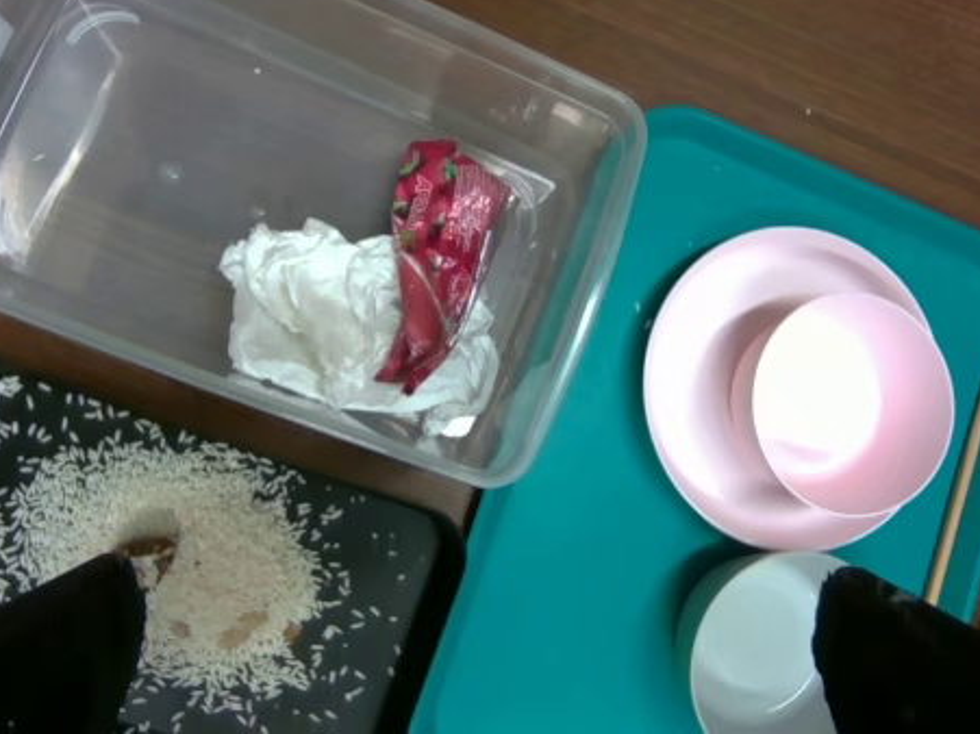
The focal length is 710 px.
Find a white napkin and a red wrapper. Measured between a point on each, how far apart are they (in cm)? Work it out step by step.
White napkin: pixel (318, 313), depth ~ 34.0 cm
Red wrapper: pixel (448, 194), depth ~ 36.0 cm
Difference in the image plane ~ 8.7 cm
Depth difference = 36.0 - 34.0 = 2.0 cm
Straight-line distance = sqrt(difference in the image plane**2 + depth difference**2) = sqrt(8.7**2 + 2.0**2) = 8.9 cm
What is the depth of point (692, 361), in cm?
40.9
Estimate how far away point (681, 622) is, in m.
0.40
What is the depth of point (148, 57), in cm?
37.9
